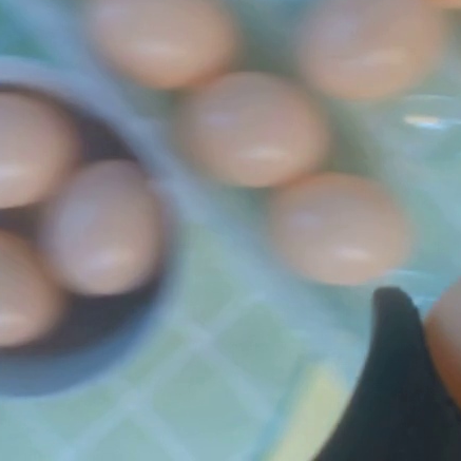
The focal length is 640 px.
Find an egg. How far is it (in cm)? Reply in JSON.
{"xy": [370, 36], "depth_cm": 22.3}
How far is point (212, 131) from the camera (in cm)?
22.8
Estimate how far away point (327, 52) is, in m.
0.23
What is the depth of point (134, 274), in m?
0.23
